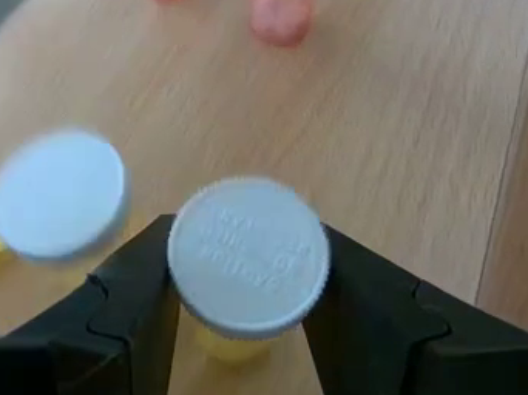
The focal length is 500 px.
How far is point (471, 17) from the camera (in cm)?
17.6
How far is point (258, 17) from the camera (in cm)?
17.6
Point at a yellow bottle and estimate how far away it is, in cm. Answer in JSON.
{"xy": [246, 264], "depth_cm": 7.9}
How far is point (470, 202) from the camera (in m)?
0.140
